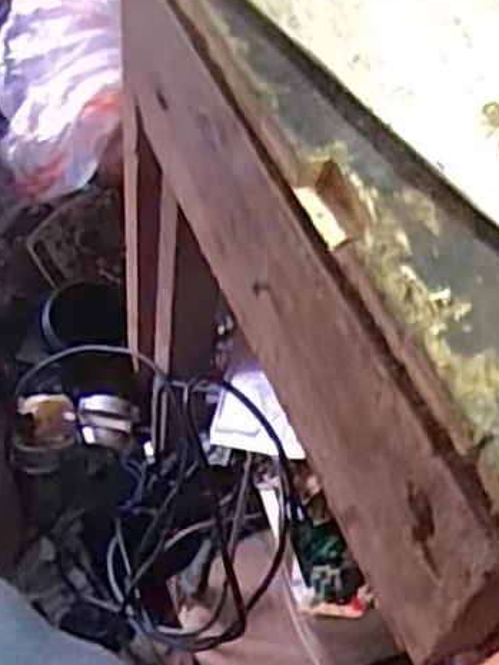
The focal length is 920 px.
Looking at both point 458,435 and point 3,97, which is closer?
point 458,435

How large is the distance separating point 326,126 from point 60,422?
761 mm

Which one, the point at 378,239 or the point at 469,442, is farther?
the point at 378,239

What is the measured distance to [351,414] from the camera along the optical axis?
0.41m

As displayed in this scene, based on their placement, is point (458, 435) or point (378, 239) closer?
point (458, 435)

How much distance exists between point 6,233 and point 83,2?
331mm

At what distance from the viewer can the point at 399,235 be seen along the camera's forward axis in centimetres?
31.4

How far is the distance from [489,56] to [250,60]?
0.10 meters

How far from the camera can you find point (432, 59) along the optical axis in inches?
14.42

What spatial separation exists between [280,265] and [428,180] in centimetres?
12.5

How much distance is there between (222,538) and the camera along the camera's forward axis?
2.888 ft

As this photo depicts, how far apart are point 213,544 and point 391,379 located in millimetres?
552

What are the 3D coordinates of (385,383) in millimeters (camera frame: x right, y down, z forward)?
(53, 20, 371)

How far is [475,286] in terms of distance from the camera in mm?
303

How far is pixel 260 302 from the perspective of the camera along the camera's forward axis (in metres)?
0.47

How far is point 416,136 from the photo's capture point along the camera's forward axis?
0.33 m

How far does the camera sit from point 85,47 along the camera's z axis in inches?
45.02

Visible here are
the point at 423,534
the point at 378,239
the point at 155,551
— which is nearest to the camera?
the point at 378,239

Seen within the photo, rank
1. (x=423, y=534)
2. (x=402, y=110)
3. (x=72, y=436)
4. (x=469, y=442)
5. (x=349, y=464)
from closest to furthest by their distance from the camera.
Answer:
(x=469, y=442), (x=402, y=110), (x=423, y=534), (x=349, y=464), (x=72, y=436)

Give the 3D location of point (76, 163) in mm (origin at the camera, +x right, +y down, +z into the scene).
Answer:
(-219, -213, 1138)

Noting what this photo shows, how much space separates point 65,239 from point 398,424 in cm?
89.1

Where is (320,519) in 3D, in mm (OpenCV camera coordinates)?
(60, 158, 812)

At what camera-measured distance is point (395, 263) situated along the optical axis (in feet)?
1.01
